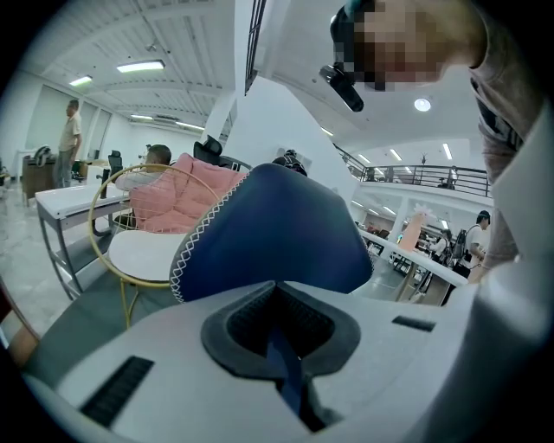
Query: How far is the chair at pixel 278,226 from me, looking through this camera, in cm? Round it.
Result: around 21 cm
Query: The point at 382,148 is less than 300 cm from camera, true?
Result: no
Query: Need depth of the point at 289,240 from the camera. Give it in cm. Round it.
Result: around 21 cm
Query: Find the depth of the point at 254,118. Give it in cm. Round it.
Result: around 258 cm
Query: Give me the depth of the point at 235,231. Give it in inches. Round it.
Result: around 7 in
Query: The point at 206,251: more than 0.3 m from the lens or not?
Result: no
